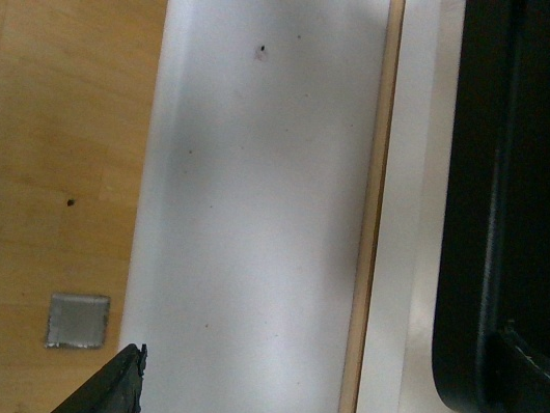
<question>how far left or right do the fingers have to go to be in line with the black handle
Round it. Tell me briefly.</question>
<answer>My estimate is 2 inches right.</answer>
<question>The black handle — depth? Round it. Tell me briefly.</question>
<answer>Close to 4 inches.</answer>
